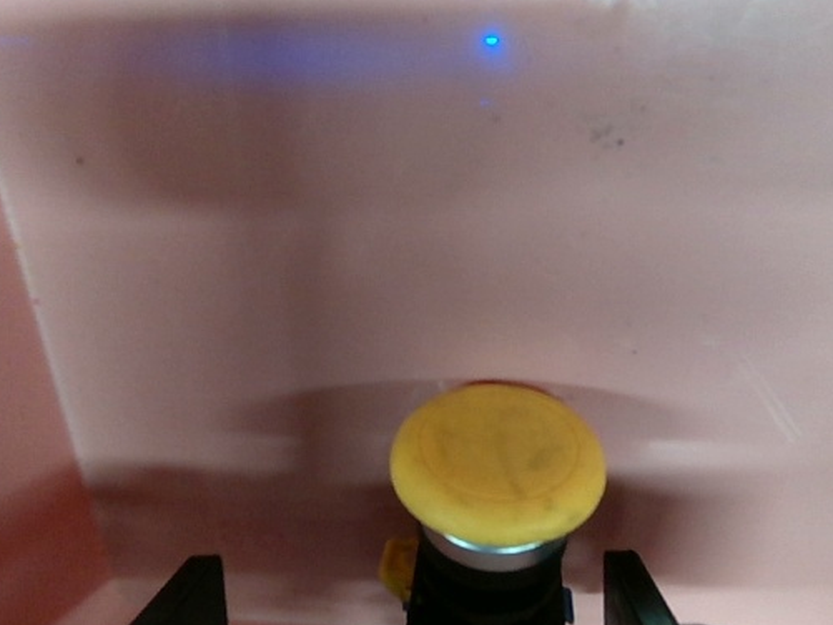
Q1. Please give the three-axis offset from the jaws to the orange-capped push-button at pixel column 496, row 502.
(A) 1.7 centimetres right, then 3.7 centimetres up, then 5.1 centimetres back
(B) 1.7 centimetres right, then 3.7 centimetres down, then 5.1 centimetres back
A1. (A)

